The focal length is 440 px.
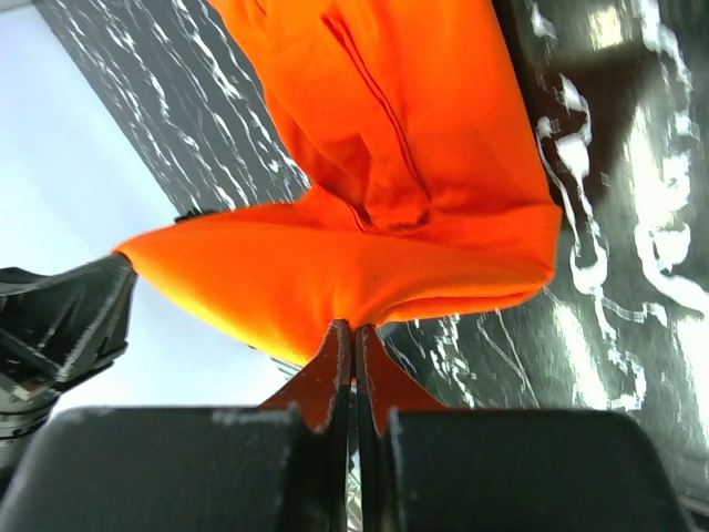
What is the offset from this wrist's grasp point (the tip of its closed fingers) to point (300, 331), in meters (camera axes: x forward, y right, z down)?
(0.023, -0.021, 0.005)

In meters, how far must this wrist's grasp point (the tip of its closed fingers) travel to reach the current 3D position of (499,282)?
0.080

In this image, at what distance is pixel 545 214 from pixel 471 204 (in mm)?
38

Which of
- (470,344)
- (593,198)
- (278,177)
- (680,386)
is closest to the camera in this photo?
(593,198)

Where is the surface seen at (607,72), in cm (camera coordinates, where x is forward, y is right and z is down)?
(17.8, 10.3, -8.2)

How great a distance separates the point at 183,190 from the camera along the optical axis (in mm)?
659

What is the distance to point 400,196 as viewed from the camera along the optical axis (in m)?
0.256

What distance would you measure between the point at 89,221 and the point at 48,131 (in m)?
0.147

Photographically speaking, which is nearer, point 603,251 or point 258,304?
point 258,304

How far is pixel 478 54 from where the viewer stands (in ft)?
0.656

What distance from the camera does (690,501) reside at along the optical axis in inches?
1.16

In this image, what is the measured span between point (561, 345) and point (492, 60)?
0.630 feet

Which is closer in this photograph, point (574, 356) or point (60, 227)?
point (574, 356)

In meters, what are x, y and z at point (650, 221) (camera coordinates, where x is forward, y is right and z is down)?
(0.203, 0.138, -0.023)

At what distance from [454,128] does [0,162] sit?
721 millimetres

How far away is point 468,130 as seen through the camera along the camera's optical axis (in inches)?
8.63

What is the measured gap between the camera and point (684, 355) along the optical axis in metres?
0.233

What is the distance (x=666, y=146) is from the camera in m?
0.180

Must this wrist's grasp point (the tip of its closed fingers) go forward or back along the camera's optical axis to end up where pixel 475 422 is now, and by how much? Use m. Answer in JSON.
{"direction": "back", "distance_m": 0.115}

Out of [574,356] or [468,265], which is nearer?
[468,265]

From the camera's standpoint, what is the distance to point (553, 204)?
219 mm

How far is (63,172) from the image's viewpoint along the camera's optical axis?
0.682 meters

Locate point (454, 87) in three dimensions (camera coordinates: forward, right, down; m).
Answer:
(0.212, 0.047, -0.090)

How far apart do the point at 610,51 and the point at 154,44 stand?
1.424 feet

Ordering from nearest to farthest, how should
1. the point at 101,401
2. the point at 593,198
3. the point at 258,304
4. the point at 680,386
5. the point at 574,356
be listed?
the point at 258,304, the point at 593,198, the point at 680,386, the point at 574,356, the point at 101,401

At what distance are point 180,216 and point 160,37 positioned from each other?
1.149 feet

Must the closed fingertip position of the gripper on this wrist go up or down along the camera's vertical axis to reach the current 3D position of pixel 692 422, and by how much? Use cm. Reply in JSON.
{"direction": "down", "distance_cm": 7.1}
